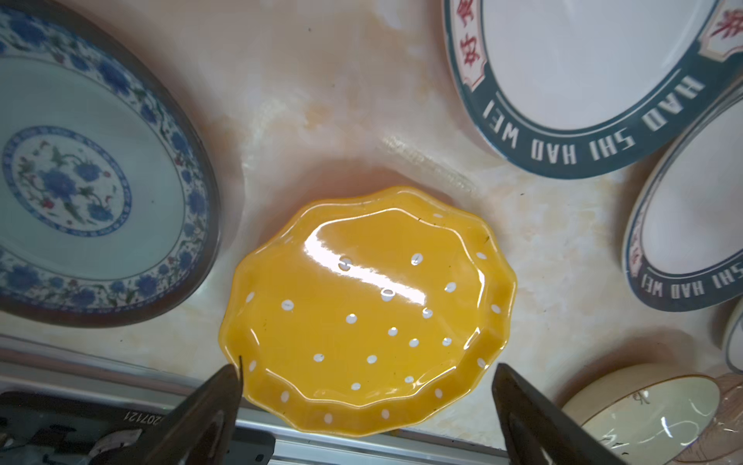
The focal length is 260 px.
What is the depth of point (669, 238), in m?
0.205
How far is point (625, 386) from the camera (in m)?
0.234
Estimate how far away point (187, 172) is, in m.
0.133
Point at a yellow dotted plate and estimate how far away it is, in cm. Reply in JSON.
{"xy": [370, 310], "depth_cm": 18.5}
